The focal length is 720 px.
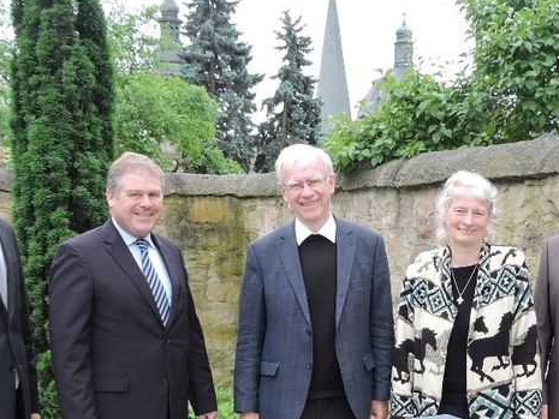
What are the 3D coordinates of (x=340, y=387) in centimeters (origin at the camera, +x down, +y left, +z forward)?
(63, -22, 252)

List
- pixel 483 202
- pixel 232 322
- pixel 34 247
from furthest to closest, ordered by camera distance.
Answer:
pixel 232 322 → pixel 34 247 → pixel 483 202

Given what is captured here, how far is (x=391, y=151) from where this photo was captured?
4.55 metres

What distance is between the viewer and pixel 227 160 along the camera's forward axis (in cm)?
1652

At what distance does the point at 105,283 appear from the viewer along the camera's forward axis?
8.14 ft

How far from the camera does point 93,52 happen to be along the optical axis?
167 inches

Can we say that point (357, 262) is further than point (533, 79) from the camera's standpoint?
No

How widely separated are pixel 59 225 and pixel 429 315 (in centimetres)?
238

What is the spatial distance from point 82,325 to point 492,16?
3.52m

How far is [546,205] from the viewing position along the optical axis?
3.39 metres

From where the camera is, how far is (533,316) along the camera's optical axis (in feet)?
7.59

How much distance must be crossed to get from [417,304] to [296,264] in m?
0.45

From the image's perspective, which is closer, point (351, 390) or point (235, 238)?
point (351, 390)

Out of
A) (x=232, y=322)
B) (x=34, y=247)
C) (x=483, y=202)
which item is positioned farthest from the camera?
(x=232, y=322)

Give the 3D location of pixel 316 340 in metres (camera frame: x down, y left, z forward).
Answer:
(0.46, -0.13, 2.53)

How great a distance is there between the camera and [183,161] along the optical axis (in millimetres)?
13680

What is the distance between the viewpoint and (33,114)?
4.14 meters

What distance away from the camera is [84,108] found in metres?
4.19

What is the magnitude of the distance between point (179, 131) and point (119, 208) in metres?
9.25

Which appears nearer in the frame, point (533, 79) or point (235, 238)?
point (533, 79)

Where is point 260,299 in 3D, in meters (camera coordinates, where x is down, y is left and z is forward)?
(0.32, 0.07, 2.58)

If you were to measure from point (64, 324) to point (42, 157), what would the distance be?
6.07 ft

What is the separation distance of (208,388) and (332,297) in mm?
616
